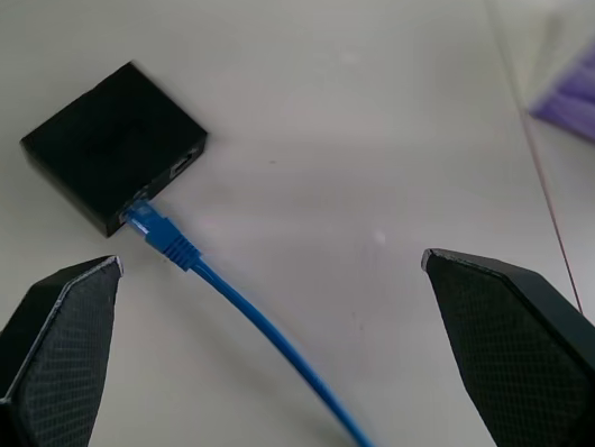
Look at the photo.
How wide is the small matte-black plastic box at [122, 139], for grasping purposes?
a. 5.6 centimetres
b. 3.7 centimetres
a
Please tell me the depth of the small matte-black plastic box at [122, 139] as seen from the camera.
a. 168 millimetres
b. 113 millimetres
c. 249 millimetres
a
